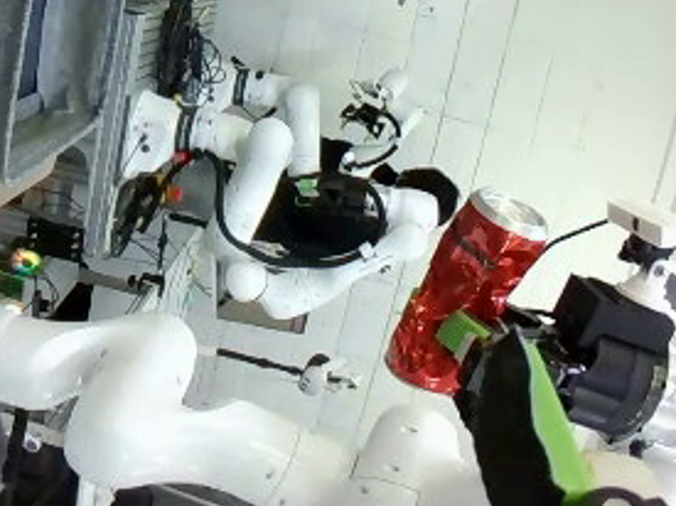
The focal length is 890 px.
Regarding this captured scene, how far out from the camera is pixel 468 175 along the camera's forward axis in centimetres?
368.4

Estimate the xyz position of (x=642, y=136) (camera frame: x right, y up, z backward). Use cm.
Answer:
(127.7, 44.9, -356.2)

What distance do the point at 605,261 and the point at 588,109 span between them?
26.47 inches

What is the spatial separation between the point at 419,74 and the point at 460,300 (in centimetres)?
310.4

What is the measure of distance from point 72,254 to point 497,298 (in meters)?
1.916

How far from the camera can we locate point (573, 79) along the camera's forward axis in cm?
350.3

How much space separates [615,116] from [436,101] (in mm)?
753

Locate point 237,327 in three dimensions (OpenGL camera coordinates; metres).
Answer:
(-0.429, -0.328, -3.864)

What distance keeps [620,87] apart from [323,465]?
2.919m

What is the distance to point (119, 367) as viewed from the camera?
0.981 m

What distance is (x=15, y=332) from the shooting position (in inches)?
38.95

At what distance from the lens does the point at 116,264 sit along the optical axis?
2.566m

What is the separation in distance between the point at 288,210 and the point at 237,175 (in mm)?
148

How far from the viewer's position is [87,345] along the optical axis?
1.010 m

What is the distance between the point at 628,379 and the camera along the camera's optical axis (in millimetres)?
534

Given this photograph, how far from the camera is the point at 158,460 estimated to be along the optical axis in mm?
936

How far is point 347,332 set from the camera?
3914mm

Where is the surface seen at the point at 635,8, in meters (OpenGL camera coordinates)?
(1.221, 0.936, -3.378)
